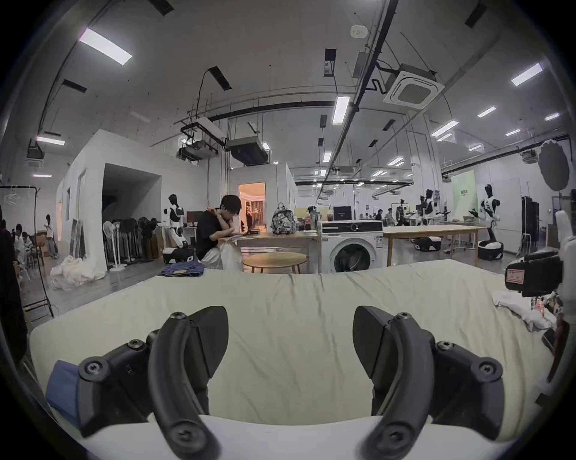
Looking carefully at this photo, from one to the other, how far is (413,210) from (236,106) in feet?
25.620

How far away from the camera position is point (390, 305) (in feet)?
1.656

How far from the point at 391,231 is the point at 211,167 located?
636.2cm

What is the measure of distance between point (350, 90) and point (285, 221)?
4.485 metres

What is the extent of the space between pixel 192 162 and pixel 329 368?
7.195 m

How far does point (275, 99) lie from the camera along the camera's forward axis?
4536mm

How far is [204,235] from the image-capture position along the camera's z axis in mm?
1580

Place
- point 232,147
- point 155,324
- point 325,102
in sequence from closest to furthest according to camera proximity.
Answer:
1. point 155,324
2. point 325,102
3. point 232,147

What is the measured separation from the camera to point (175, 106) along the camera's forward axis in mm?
4152

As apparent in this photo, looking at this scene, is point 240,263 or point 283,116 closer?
point 240,263

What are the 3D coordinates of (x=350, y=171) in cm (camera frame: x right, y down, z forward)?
(321.8, -305.5, 808.9)

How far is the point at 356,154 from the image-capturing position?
8239 mm

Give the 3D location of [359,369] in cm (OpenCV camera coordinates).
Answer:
(15.3, 30.0, 26.7)

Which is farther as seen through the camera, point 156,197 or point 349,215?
point 349,215

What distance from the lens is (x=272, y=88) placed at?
13.425ft

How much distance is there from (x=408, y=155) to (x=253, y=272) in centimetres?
808.3

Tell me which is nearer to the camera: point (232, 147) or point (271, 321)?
point (271, 321)

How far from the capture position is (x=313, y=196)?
8644mm

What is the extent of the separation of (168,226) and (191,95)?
176.57 inches

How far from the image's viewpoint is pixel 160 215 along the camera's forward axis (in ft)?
12.863

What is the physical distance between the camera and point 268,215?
6540mm

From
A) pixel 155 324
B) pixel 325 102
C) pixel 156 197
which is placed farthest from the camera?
pixel 156 197

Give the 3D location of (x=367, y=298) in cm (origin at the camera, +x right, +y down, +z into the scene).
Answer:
(30.8, 26.5, 58.7)
